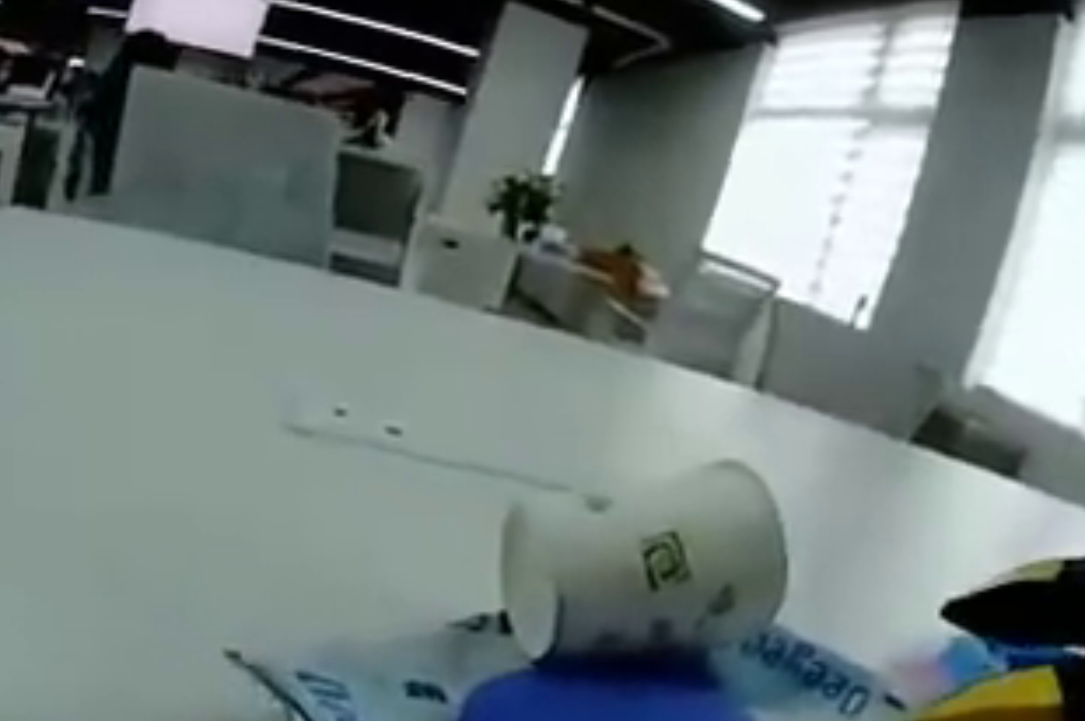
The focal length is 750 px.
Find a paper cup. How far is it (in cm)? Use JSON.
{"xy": [673, 561], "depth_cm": 23.1}
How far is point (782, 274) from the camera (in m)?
3.683
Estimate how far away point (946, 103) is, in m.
2.668
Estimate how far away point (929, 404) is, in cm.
188.3
